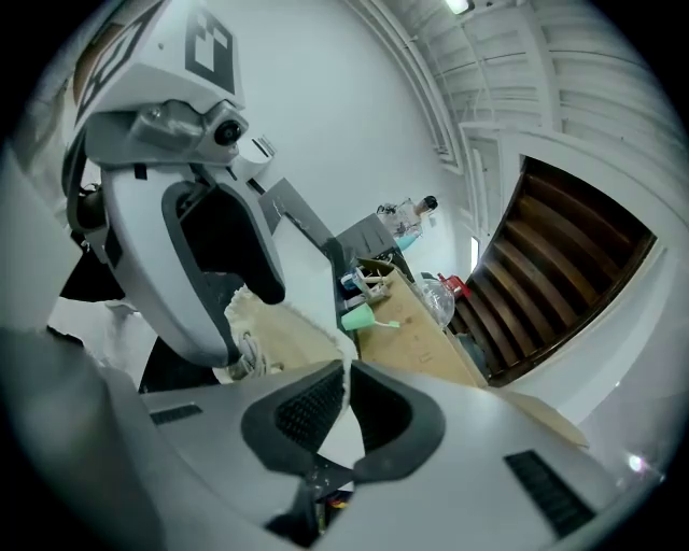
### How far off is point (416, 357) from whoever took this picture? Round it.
It's roughly 39 cm from the lens.

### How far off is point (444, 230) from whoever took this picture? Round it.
It's roughly 282 cm from the lens.

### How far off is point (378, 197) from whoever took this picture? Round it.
It's roughly 232 cm from the lens.

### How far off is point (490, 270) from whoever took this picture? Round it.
It's roughly 154 cm from the lens.

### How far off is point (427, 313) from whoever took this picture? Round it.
It's roughly 44 cm from the lens.

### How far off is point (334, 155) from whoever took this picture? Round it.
It's roughly 187 cm from the lens.

